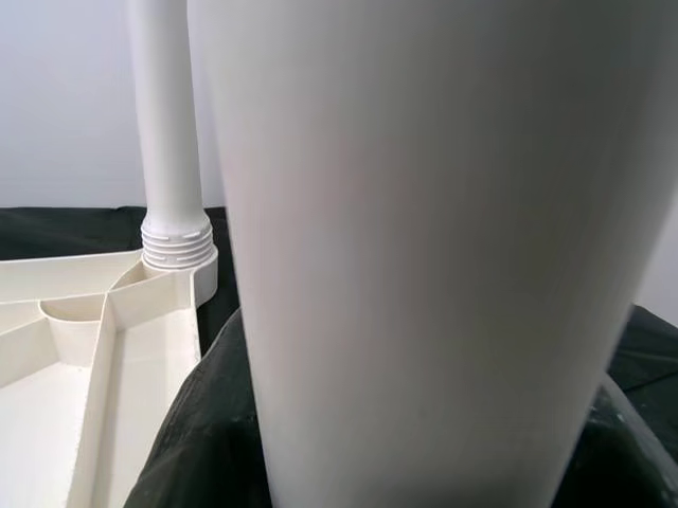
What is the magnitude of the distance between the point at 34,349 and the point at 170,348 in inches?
3.45

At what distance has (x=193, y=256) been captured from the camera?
1.219ft

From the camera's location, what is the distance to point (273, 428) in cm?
5.9

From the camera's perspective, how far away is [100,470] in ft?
0.747

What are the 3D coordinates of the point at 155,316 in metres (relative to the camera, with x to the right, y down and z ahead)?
(-0.155, 0.058, 0.360)

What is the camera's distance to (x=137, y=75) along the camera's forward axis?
13.22 inches

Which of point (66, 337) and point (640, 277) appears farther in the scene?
point (66, 337)

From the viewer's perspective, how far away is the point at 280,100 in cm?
4.5

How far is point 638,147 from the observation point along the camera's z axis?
0.045m

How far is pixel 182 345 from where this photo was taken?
33.3cm

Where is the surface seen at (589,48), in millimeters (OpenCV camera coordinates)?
(23, -18, 39)

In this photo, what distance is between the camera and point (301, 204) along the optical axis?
0.160 feet

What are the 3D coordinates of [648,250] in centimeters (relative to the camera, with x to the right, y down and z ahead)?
(3.9, 0.0, 5.3)

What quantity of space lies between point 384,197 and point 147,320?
0.356 meters

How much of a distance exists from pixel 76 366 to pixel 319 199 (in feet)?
1.087

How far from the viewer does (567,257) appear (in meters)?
0.048

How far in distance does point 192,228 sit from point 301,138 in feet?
1.165

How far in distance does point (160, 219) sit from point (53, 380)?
5.65 inches

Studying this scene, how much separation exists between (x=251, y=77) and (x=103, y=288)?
0.369m

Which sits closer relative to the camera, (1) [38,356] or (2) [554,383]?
(2) [554,383]

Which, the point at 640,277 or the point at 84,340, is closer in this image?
the point at 640,277
